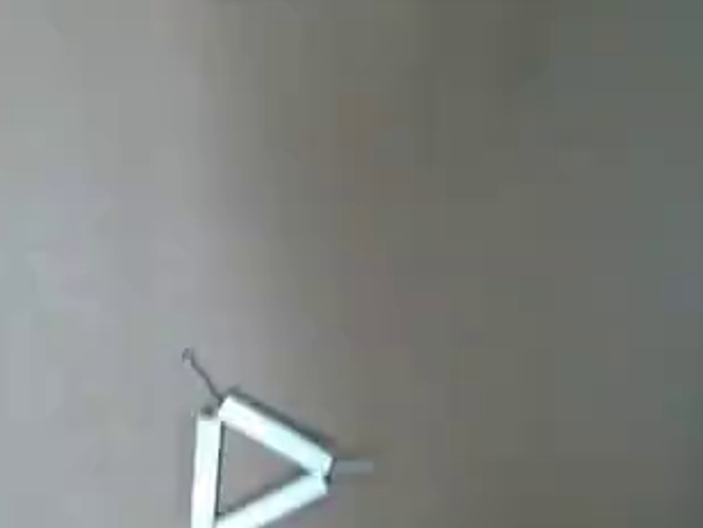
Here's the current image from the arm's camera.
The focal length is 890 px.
The estimated depth of the surface at <17, 153> from the camera is 35.8cm.
In the real scene, the surface at <233, 240> and the surface at <371, 23> are separated by 10.3cm, point to point.
As the crow flies, the surface at <613, 444> to the surface at <547, 372> is 4.9cm.
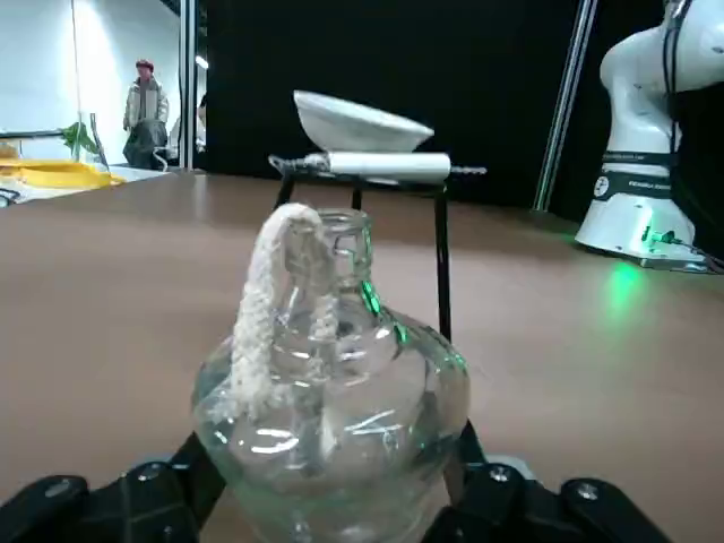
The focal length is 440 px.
The estimated depth of the surface at <444, 78> from the camera is 128.5cm.
In the real scene, the surface at <574, 457> and the surface at <361, 230> are separated by 17.6cm, point to point.
As the crow flies, the surface at <156, 417> to the surface at <404, 285> is 31.1cm.
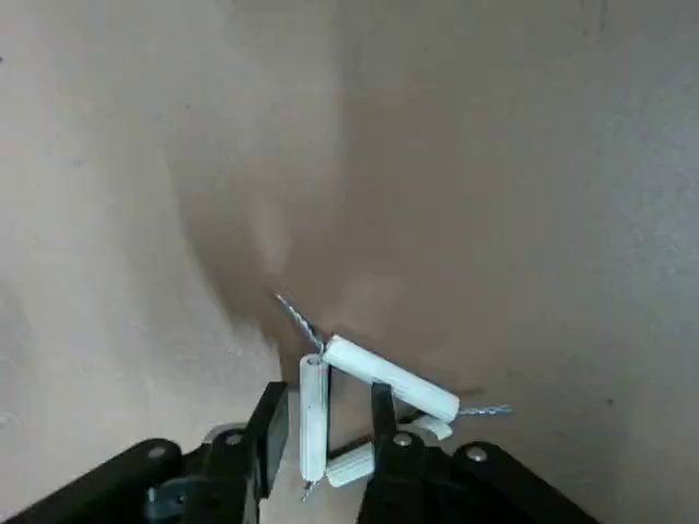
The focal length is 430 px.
The estimated depth of the surface at <552, 73> from the camera is 13.0cm.
In the real scene, the surface at <400, 54> and the surface at <102, 270> are separated by 12.7cm, point to point.
As the crow flies, the surface at <158, 274> to the surface at <641, 155> is 17.1cm.
